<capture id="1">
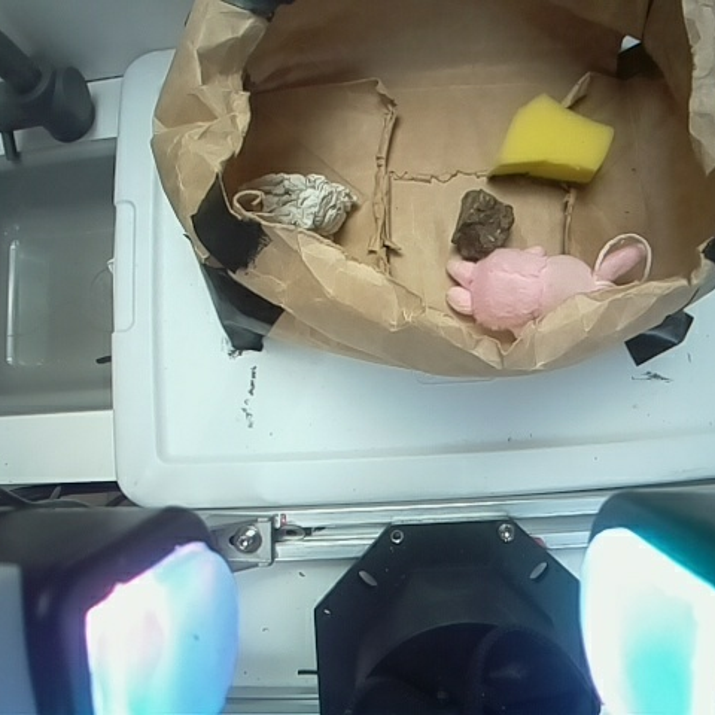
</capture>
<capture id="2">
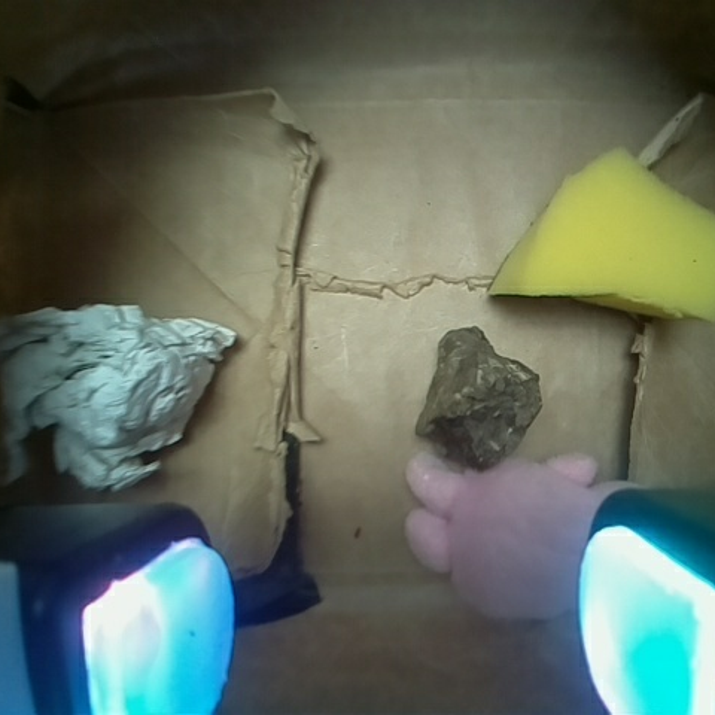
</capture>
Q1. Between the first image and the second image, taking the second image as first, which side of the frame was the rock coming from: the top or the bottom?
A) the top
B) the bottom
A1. B) the bottom

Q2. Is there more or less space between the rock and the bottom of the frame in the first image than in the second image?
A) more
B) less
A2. A) more

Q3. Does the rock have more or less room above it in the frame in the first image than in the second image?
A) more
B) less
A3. B) less

